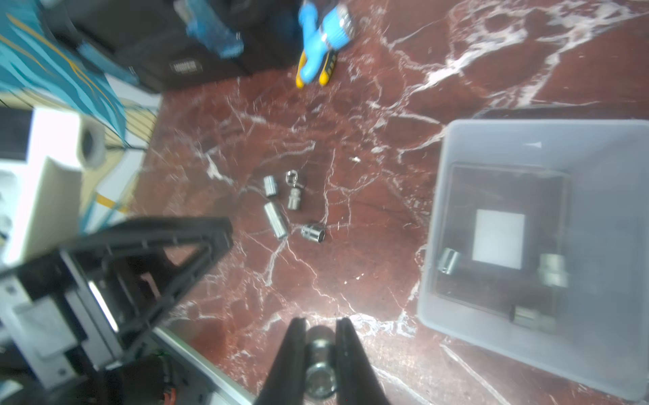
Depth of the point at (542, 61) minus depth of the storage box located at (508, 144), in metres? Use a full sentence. The distance from the camera to the point at (542, 61) minus the distance to the storage box located at (508, 144) comes out to 0.04 m.
